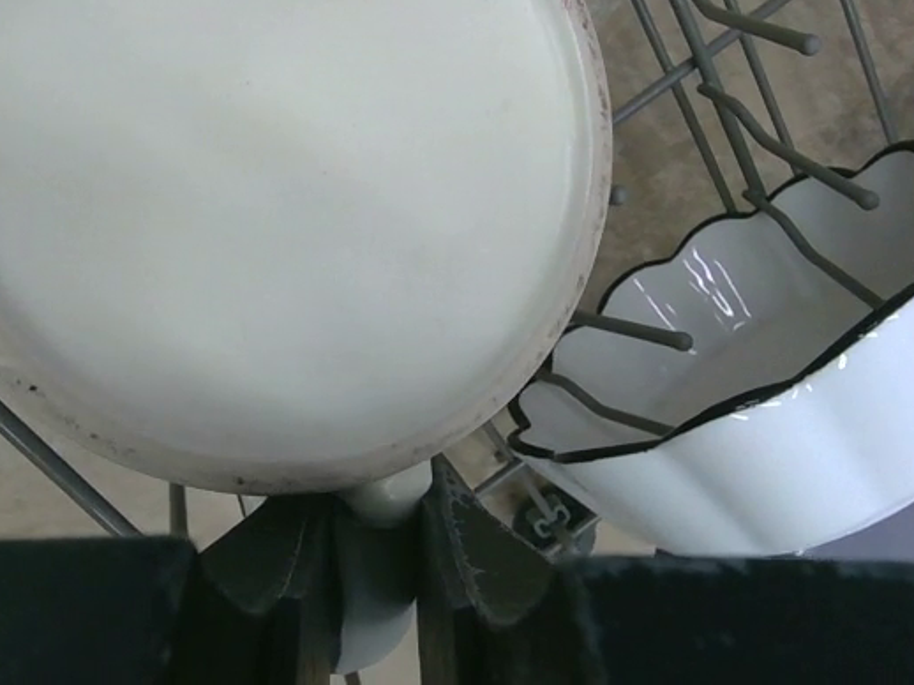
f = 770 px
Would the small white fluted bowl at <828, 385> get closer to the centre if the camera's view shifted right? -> Yes.
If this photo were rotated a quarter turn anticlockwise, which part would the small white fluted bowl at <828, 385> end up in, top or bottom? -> Top.
